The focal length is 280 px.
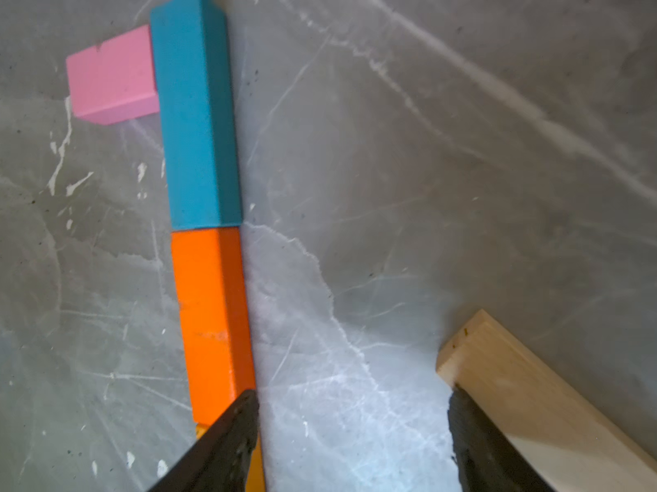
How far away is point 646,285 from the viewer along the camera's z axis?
3.15 inches

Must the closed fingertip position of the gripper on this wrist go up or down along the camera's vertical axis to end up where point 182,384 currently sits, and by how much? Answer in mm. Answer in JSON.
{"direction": "down", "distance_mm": 24}

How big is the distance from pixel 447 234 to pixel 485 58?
0.191 ft

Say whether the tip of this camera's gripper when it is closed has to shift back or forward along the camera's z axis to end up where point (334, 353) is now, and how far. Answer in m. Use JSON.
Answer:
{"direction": "forward", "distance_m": 0.030}

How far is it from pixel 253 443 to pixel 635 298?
5.19 inches

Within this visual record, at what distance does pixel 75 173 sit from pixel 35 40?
0.268ft

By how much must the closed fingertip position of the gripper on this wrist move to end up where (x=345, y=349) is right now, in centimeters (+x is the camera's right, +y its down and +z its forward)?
(0.1, -0.9, 2.8)

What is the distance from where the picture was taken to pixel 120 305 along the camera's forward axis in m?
0.181

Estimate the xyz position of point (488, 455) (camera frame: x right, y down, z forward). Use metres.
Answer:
(0.039, 0.048, 0.065)

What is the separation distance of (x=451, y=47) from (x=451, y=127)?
0.026 metres

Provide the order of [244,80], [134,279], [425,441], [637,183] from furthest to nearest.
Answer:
[134,279]
[244,80]
[425,441]
[637,183]

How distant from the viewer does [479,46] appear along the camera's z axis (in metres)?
0.093

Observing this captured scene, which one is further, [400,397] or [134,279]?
[134,279]

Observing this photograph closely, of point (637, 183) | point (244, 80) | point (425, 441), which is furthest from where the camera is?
point (244, 80)

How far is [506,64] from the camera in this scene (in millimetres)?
91

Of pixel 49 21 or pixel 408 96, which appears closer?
pixel 408 96

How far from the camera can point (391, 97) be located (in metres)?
0.106

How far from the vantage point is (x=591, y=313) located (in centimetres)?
8.6

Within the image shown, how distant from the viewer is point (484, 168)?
0.096 meters

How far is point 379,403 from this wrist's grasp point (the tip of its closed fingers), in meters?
0.031

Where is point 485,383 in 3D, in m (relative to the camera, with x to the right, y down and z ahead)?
(0.053, 0.043, 0.089)

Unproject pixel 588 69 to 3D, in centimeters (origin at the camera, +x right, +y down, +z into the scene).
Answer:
(8.2, -5.2, 8.2)

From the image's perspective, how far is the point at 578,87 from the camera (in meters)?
0.084

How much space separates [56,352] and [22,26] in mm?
203

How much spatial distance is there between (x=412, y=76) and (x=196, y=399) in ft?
0.545

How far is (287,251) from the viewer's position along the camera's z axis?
0.131 meters

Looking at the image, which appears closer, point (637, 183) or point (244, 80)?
point (637, 183)
